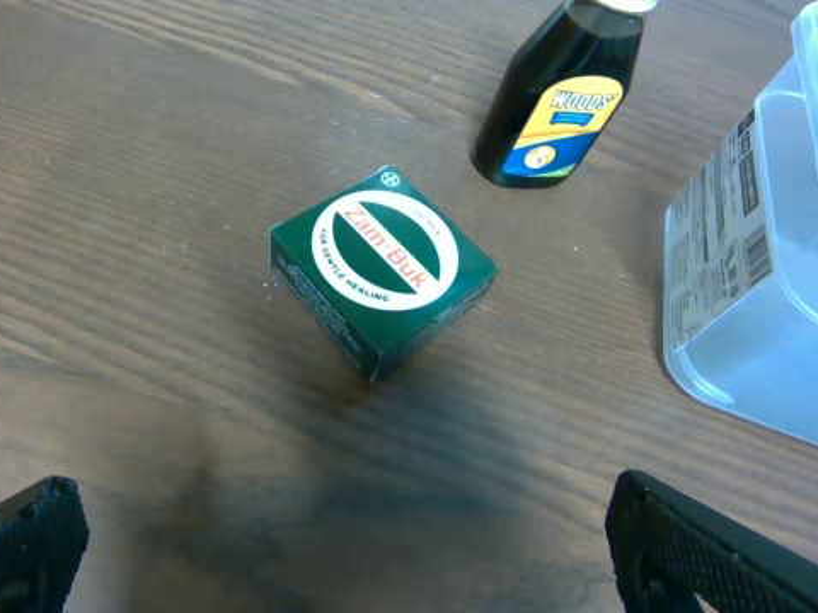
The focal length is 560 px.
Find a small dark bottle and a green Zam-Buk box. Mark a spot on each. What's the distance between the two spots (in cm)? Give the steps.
Small dark bottle: at (559, 103), depth: about 22.8 cm
Green Zam-Buk box: at (379, 271), depth: about 20.4 cm
Gap across the image: about 10.5 cm
Depth gap = 22.8 - 20.4 = 2.4 cm
Total distance = sqrt(gap across the image^2 + depth gap^2) = sqrt(10.5^2 + 2.4^2) = 10.8 cm
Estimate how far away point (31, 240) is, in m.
0.223
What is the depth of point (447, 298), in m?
0.202
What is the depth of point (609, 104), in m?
0.232
